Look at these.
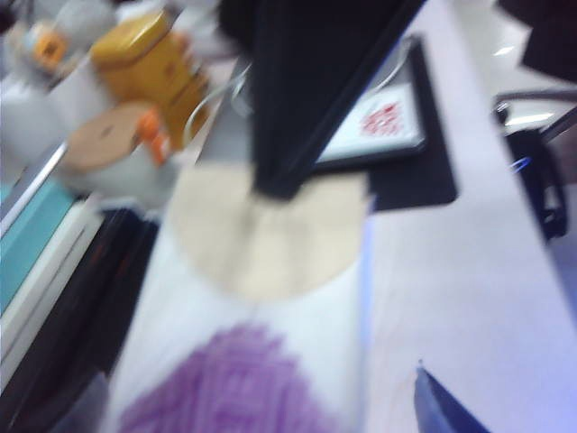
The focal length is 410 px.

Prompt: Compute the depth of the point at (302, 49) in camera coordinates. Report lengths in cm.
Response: 10.7

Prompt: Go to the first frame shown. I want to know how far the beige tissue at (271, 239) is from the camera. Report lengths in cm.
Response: 9.1

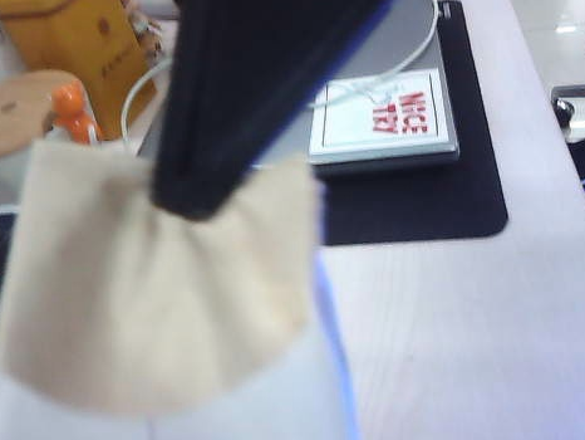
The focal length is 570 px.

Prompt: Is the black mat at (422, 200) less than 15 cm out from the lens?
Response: No

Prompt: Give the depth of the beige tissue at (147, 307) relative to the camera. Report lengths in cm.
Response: 8.5

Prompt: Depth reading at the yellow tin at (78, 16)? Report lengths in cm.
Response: 43.9

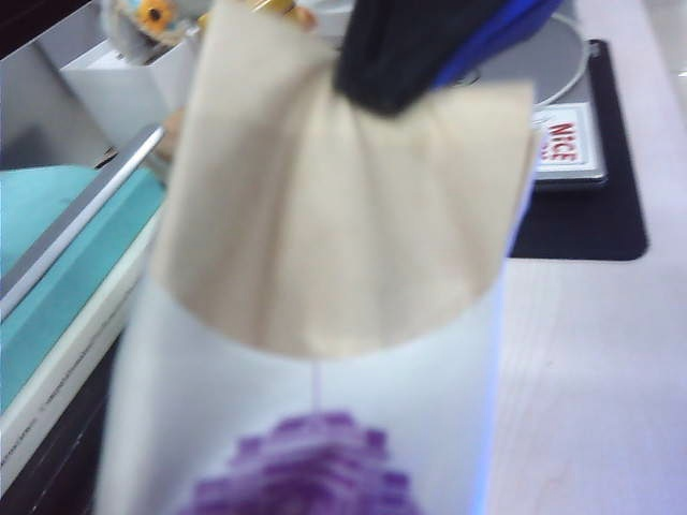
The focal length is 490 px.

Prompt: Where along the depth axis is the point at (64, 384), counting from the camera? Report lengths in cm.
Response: 26.6

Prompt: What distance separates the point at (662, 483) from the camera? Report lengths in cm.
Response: 21.7

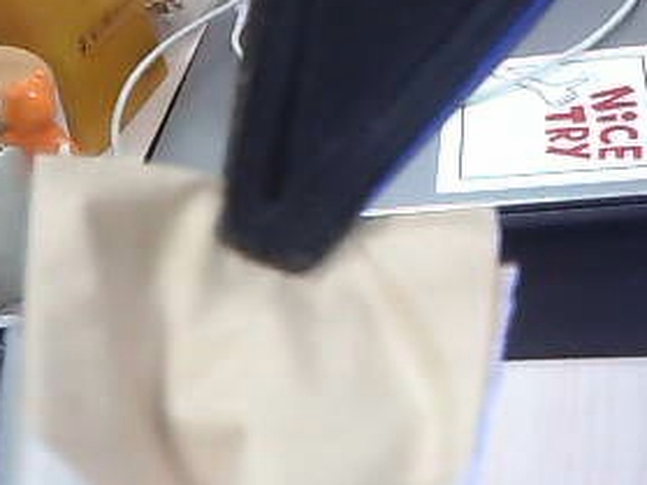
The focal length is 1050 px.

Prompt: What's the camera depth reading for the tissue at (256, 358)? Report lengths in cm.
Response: 10.0

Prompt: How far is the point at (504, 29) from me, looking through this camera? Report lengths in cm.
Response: 11.1

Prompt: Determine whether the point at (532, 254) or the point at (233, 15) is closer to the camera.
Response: point at (532, 254)

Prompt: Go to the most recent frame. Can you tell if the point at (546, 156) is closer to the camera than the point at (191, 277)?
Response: No

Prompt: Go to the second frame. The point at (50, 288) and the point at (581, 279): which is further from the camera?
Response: point at (581, 279)

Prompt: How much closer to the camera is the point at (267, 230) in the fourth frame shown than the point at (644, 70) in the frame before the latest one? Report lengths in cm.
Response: 35.0

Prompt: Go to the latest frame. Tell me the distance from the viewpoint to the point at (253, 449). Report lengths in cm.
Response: 9.5

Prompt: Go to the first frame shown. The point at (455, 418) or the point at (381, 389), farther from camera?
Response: point at (381, 389)

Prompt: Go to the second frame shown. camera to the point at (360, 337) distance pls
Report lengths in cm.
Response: 29.6

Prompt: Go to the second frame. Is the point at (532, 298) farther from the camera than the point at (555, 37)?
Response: No

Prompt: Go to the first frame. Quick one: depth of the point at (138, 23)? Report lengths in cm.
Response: 44.9

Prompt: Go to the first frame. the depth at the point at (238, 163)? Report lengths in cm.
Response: 41.1

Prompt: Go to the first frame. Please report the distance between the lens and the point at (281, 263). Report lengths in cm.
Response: 8.9

